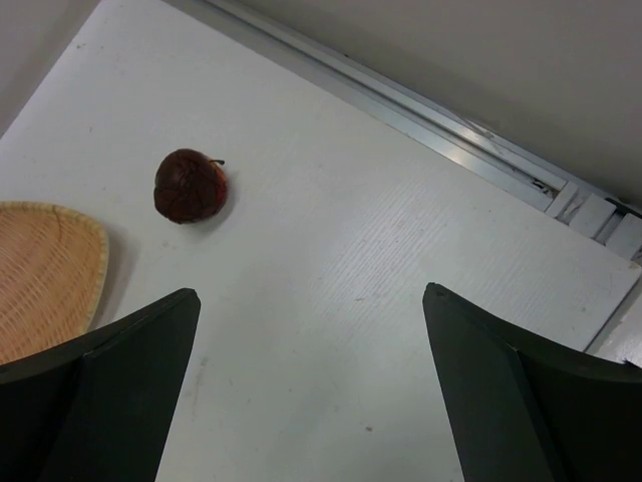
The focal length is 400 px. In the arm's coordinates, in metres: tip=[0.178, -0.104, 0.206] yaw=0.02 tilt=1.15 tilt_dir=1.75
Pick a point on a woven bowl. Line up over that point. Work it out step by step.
Woven bowl: at (52, 246)
Spot straight below the gripper: (396, 322)
Error right in the picture ≈ -0.385 m
Error up in the picture ≈ 0.096 m
Picture right, in the arm's axes = (cos(yaw), sin(yaw)) = (cos(0.02), sin(0.02)) = (1.000, 0.020)
Picture up, in the arm's axes = (-sin(yaw), cos(yaw)) = (-0.020, 1.000)
Move = error right * picture right + error up * picture up = -0.385 * (1.000, 0.020) + 0.096 * (-0.020, 1.000) = (-0.387, 0.088) m
New position = tip + move = (0.178, -0.104) + (-0.387, 0.088) = (-0.209, -0.016) m
Length of the move = sqrt((-0.387)^2 + 0.088^2) = 0.397 m
Lined up before the move (within 0.02 m)? 0.397 >= 0.02, so no
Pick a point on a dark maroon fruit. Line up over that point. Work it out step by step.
Dark maroon fruit: at (191, 191)
Spot straight below the gripper: (396, 322)
Error right in the picture ≈ -0.170 m
Error up in the picture ≈ 0.119 m
Picture right, in the arm's axes = (cos(yaw), sin(yaw)) = (cos(0.02), sin(0.02)) = (1.000, 0.020)
Picture up, in the arm's axes = (-sin(yaw), cos(yaw)) = (-0.020, 1.000)
Move = error right * picture right + error up * picture up = -0.170 * (1.000, 0.020) + 0.119 * (-0.020, 1.000) = (-0.172, 0.116) m
New position = tip + move = (0.178, -0.104) + (-0.172, 0.116) = (0.006, 0.012) m
Length of the move = sqrt((-0.172)^2 + 0.116^2) = 0.207 m
Lined up before the move (within 0.02 m)? 0.207 >= 0.02, so no
